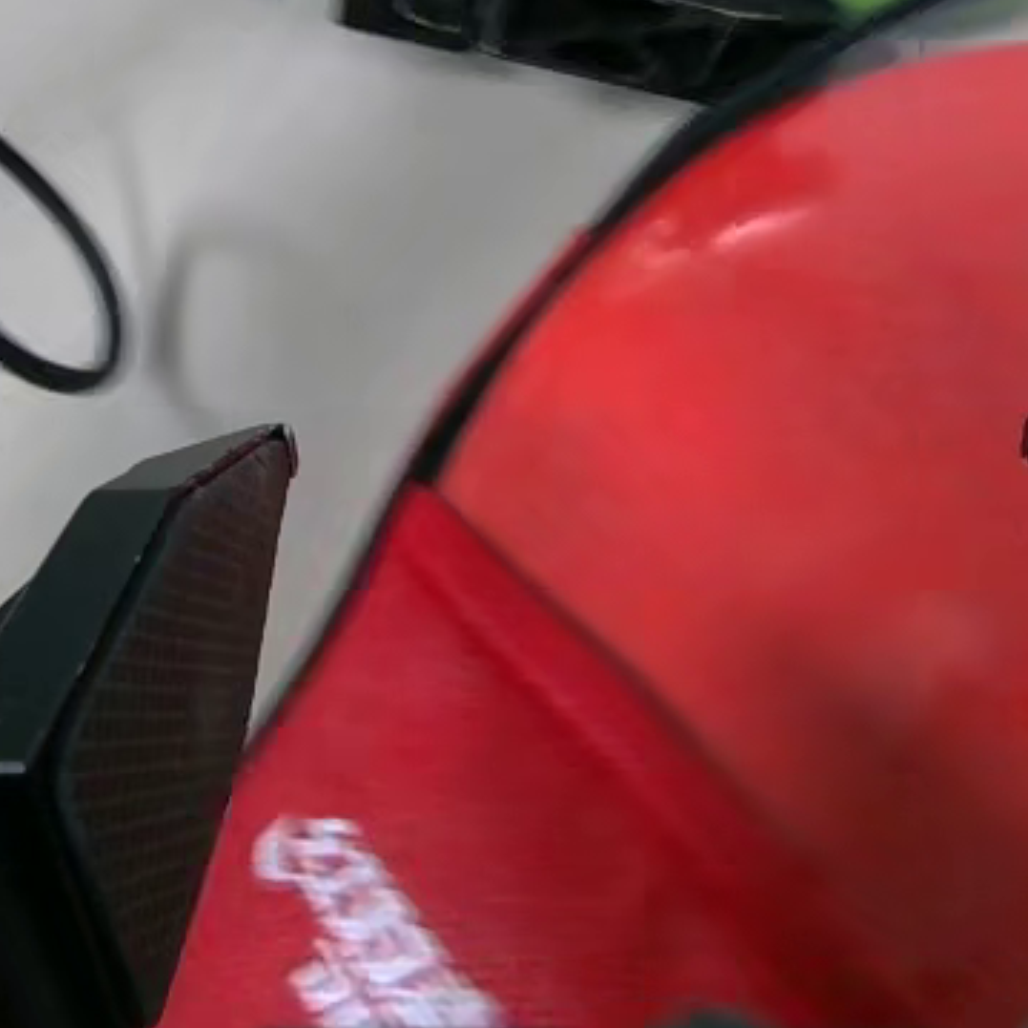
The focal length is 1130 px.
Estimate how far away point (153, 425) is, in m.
0.23
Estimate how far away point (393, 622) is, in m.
0.15
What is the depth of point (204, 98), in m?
0.28
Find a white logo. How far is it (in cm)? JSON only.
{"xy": [376, 977], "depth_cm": 12.6}
